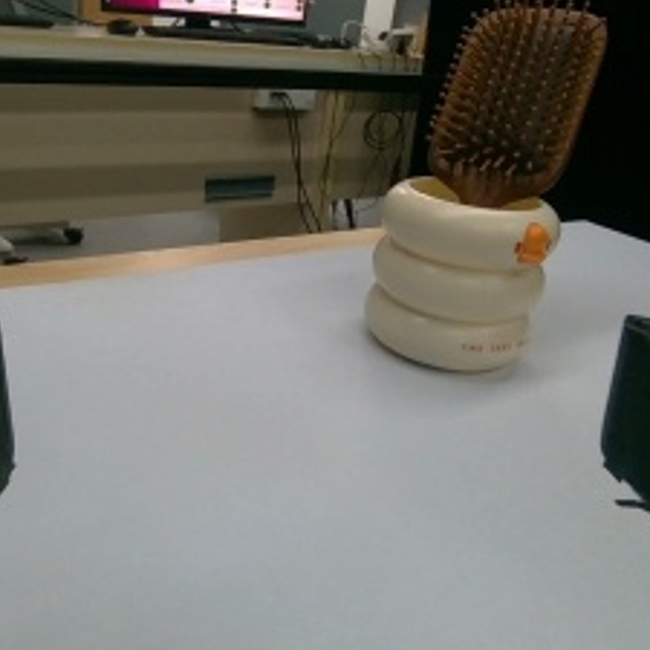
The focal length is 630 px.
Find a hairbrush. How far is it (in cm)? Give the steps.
Pixel: (527, 59)
Edges: (449, 78), (578, 121)
Apparent size = sqrt((578 - 449)**2 + (121 - 78)**2) = 136 px
Real size ~ 8.1 cm
Distance = focal length * real size / apparent size = 630 * 8.1 / 136 = 37.5 cm
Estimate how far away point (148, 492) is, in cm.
26.2
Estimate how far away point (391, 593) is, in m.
0.22
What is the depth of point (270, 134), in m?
1.66
